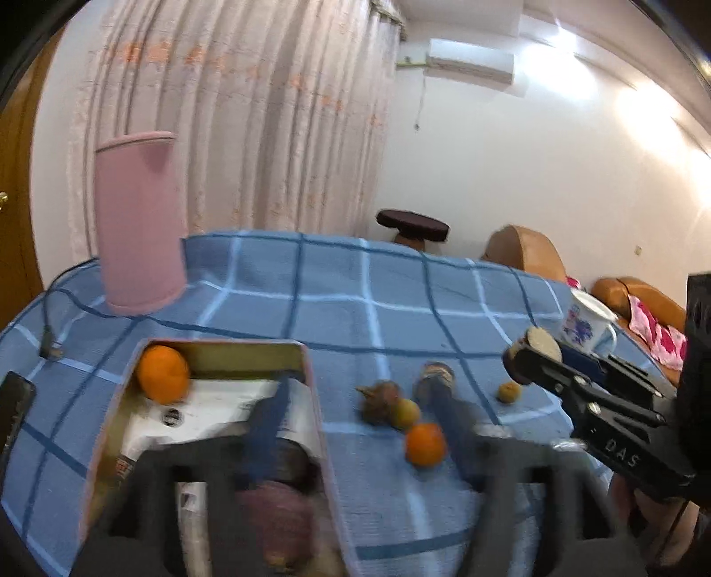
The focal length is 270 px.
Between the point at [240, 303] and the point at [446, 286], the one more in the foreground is the point at [240, 303].
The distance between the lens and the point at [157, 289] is 0.285 metres.
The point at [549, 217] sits 2.041 metres from the camera.
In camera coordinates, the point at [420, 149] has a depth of 2.240 metres.
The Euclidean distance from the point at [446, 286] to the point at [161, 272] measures 0.434 metres.
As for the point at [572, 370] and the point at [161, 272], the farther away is the point at [161, 272].
